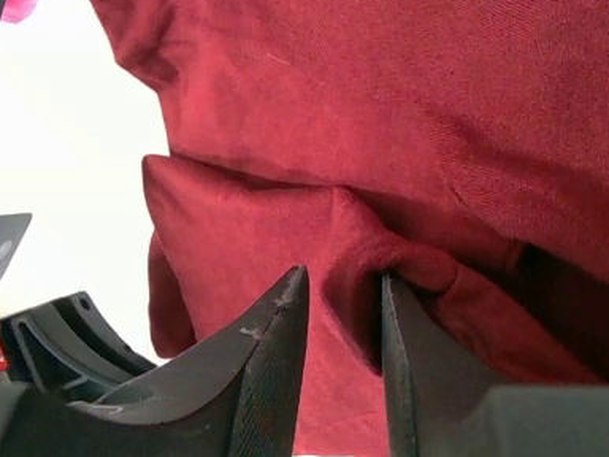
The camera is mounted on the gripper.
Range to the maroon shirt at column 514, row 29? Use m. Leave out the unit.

0.124

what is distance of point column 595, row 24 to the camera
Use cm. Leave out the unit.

11.0

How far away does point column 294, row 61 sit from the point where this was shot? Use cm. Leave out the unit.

19.5

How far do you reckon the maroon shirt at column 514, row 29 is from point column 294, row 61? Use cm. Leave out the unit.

8.5

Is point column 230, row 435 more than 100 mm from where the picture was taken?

Nope

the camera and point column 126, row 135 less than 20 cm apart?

Nope

